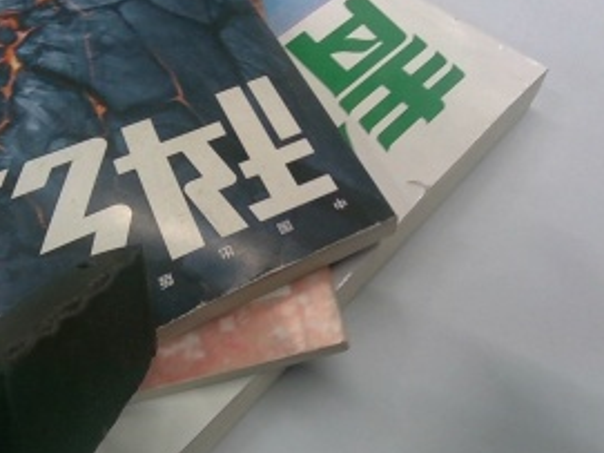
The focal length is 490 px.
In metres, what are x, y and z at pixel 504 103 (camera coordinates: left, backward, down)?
(-0.059, -0.136, -0.036)

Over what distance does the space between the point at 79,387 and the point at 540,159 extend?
0.457 feet

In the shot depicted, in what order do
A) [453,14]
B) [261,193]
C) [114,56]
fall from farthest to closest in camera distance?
[453,14] > [114,56] > [261,193]

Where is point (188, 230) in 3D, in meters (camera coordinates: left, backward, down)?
(0.024, -0.107, 0.001)

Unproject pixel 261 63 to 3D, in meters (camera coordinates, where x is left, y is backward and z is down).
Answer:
(0.010, -0.130, -0.043)

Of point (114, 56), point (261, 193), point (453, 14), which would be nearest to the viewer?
point (261, 193)

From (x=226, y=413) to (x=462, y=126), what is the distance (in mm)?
95

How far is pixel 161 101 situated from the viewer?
0.125 metres

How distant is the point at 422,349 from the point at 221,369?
52 millimetres

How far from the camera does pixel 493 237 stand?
5.34 inches

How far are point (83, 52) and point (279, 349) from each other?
97 millimetres

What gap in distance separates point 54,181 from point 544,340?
12.6cm

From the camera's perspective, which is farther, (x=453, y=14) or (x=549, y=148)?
(x=453, y=14)

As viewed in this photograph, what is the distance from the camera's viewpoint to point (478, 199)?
142 millimetres

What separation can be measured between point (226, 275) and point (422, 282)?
0.187 ft

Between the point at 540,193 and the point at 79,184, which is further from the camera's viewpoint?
the point at 540,193

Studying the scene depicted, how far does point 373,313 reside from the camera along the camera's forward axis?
0.418 ft

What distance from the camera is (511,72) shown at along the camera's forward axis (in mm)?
143

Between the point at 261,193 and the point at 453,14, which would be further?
the point at 453,14

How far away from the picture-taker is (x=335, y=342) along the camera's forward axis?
9.9cm

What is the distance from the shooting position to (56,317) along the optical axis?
6.4 cm

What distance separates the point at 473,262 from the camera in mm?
132

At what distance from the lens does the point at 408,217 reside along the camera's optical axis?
123 mm
